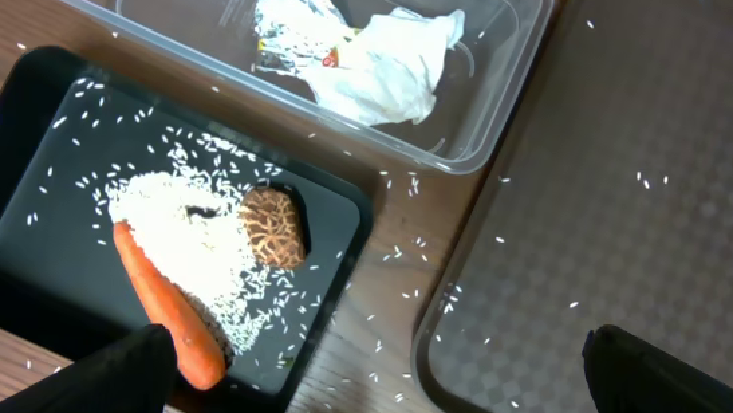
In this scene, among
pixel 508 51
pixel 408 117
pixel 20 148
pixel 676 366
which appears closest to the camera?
pixel 676 366

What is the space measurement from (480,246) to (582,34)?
7.51 inches

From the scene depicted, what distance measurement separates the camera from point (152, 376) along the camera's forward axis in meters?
0.089

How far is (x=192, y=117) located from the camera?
0.340 meters

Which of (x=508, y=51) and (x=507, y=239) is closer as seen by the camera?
(x=508, y=51)

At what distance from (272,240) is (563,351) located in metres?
0.239

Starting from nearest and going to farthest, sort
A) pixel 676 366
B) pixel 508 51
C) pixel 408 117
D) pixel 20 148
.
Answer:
pixel 676 366, pixel 508 51, pixel 408 117, pixel 20 148

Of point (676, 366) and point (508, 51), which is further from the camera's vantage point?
point (508, 51)

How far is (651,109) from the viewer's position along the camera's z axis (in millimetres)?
338

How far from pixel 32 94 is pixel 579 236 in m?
0.428

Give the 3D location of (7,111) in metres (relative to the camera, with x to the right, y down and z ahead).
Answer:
(-0.254, -0.067, 0.314)

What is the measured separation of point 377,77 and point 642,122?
217mm

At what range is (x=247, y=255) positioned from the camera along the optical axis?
13.38 inches

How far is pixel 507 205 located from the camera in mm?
338

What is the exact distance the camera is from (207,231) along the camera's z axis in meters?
0.341

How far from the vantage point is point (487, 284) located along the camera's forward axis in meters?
0.337

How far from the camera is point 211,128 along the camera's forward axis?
341mm

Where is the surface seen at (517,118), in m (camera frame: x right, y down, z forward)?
(0.121, -0.070, 0.339)

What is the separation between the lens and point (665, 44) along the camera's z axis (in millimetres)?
339

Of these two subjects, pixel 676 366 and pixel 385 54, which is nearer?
pixel 676 366

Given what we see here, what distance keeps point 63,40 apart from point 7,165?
0.105m

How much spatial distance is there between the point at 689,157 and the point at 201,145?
0.389 m

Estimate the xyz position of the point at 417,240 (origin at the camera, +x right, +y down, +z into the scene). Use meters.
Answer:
(0.040, 0.027, 0.341)
